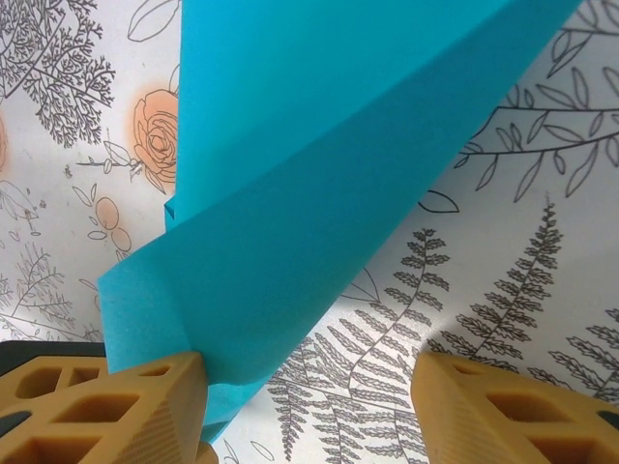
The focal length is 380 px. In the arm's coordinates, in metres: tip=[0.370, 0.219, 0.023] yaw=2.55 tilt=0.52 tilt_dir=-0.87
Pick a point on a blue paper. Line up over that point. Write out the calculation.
Blue paper: at (327, 110)
Spot straight below the gripper: (332, 346)
Gap right in the image ≈ 0.000 m
Gap up in the image ≈ 0.060 m
Image right, in the arm's axes = (cos(yaw), sin(yaw)) = (cos(2.55), sin(2.55)) = (-0.830, 0.558)
Image up, in the arm's axes = (-sin(yaw), cos(yaw)) = (-0.558, -0.830)
Move = gap right × image right + gap up × image up = 0.000 × (-0.830, 0.558) + 0.060 × (-0.558, -0.830) = (-0.033, -0.050) m
New position = tip + move = (0.370, 0.219) + (-0.033, -0.050) = (0.337, 0.169) m
Distance to move = √((-0.033)² + (-0.050)²) = 0.060 m
Lined up already (within 0.02 m)? 0.060 ≥ 0.02, so no
